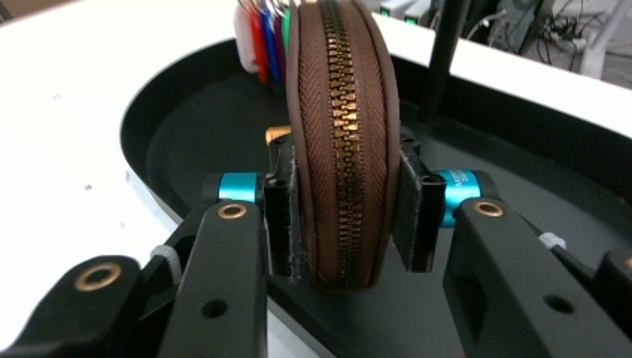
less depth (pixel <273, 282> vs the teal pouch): not in the image
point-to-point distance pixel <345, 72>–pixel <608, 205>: 15.2 centimetres
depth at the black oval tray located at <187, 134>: 20.8 centimetres
